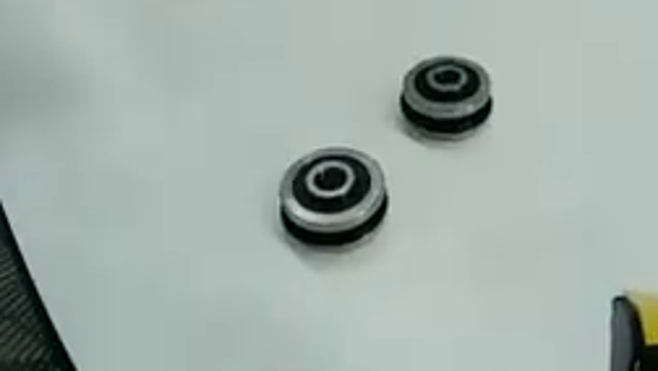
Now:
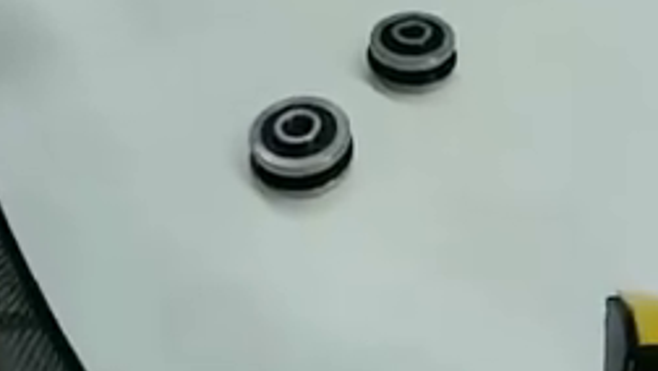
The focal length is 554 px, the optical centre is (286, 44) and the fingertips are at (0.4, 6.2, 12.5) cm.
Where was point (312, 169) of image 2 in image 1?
[346, 224]
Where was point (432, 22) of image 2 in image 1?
[467, 67]
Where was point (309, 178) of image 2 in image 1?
[342, 234]
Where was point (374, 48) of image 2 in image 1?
[408, 95]
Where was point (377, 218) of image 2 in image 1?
[411, 270]
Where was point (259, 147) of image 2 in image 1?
[291, 201]
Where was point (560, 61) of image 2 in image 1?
[595, 100]
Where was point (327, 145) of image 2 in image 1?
[361, 198]
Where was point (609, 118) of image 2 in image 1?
[646, 159]
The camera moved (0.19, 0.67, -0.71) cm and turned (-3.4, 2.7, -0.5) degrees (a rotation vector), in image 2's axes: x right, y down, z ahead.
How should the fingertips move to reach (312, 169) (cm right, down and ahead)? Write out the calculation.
Match in image 1: (346, 224)
Lens distortion: too large to triangulate
Depth by eye ~ 21.2 cm
Right of the camera = (x - centre x) * depth / focal length = (312 - 286) * 21.2 / 554 = 1.0 cm
Down from the camera = (y - centre y) * depth / focal length = (169 - 44) * 21.2 / 554 = 4.8 cm
Offset = (right, down, depth) - fingertips = (1.0, 4.8, 21.2) - (0.4, 6.2, 12.5) = (0.6, -1.4, 8.7) cm
Between the fingers? no
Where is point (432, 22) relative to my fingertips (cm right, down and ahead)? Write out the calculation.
Match in image 1: (467, 67)
Lens distortion: too large to triangulate
Depth by eye ~ 26.8 cm
Right of the camera = (x - centre x) * depth / focal length = (432 - 286) * 26.8 / 554 = 7.1 cm
Down from the camera = (y - centre y) * depth / focal length = (22 - 44) * 26.8 / 554 = -1.1 cm
Offset = (right, down, depth) - fingertips = (7.1, -1.1, 26.8) - (0.4, 6.2, 12.5) = (6.7, -7.3, 14.3) cm
Between the fingers? no
